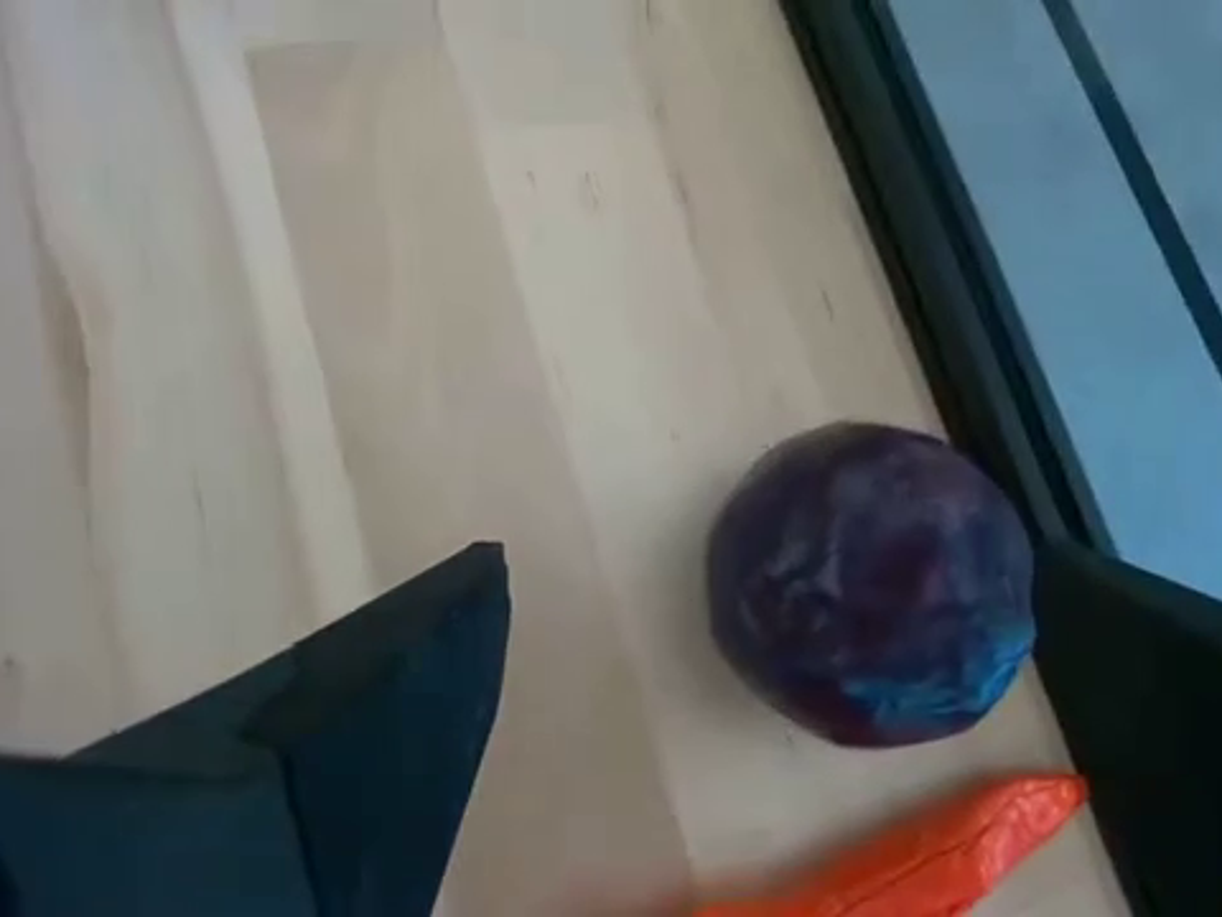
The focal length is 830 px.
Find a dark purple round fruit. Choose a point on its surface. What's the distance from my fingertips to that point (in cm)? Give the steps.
Where the fingertips would meet: pixel (765, 598), depth ~ 10.9 cm
Dark purple round fruit: pixel (871, 551), depth ~ 15.3 cm
Forward = object depth - fingertip depth = 15.3 - 10.9 = 4.4 cm
Right of the fingertips ~ 2.4 cm
Down from the fingertips ~ -0.1 cm
Straight-line distance = sqrt(forward**2 + right**2 + down**2) = sqrt(4.4**2 + 2.4**2 + (-0.1)**2) = 5.0 cm
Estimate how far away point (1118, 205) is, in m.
1.402
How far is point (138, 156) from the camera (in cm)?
17.7
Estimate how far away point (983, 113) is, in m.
1.373
